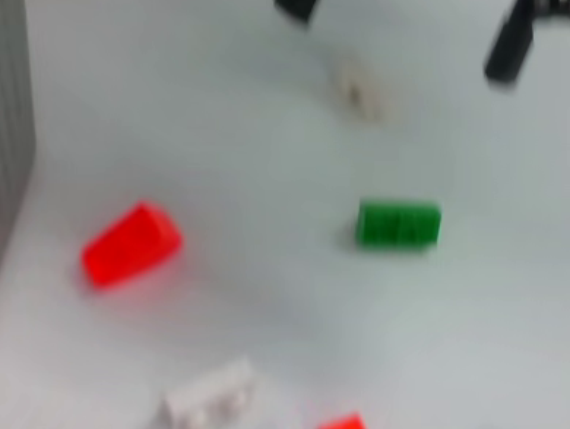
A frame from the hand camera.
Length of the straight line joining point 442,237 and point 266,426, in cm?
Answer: 10.9
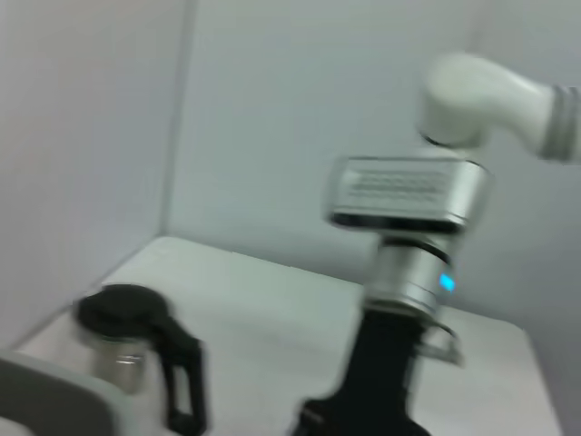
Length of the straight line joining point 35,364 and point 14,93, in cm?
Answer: 29.8
